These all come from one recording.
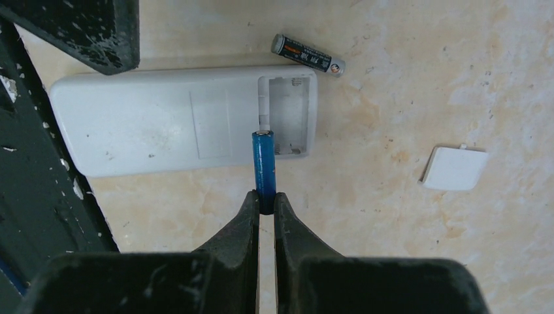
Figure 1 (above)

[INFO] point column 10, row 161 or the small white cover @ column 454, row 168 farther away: the small white cover @ column 454, row 168
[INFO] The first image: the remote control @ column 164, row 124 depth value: 14.5 cm
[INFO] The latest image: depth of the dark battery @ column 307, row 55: 15.1 cm
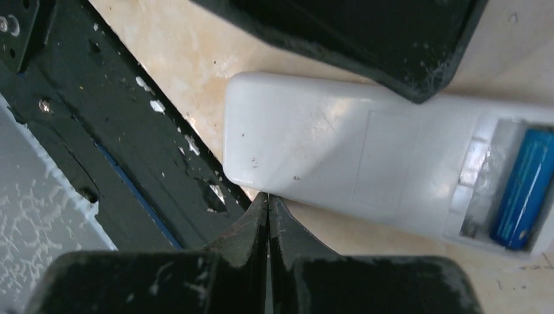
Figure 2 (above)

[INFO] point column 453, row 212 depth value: 10.2 cm
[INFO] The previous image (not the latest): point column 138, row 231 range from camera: 19.3 cm
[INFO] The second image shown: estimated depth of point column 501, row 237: 10.0 cm
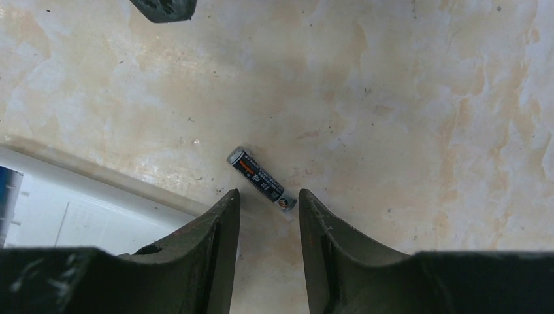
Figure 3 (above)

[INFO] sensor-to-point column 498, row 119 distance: 15.6 cm
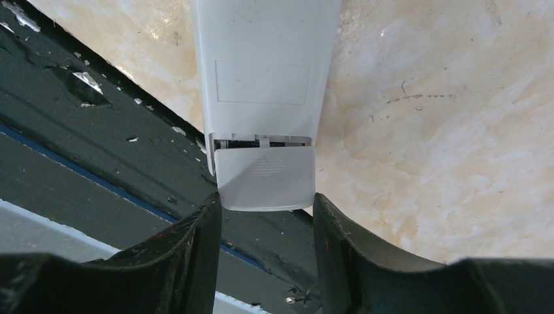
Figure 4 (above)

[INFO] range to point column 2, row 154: 14.9 cm
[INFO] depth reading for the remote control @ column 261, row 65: 11.1 cm
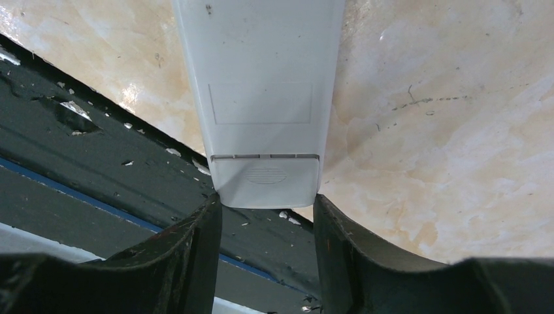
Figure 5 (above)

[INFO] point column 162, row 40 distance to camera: 10.9 cm
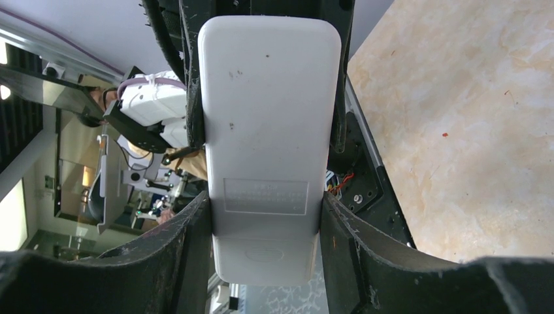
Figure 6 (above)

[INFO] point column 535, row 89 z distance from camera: 26.1 cm
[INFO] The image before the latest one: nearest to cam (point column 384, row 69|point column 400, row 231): point column 384, row 69
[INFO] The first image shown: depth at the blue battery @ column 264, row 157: 13.0 cm
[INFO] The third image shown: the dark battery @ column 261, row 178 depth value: 14.2 cm
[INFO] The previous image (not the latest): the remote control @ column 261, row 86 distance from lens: 10.1 cm
